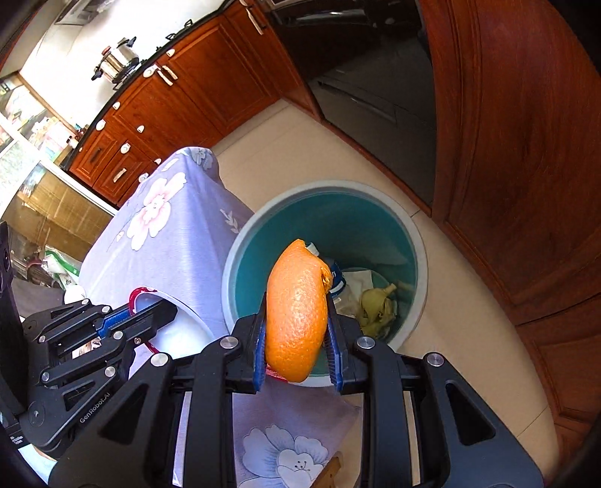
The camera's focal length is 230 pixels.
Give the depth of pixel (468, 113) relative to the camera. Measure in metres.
0.209 m
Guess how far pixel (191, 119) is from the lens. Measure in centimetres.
105.6 cm
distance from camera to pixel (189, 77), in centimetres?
87.2 cm
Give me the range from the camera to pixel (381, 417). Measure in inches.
1.7 in
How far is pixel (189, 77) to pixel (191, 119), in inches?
9.8 in
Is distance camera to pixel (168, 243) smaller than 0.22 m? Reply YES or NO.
NO
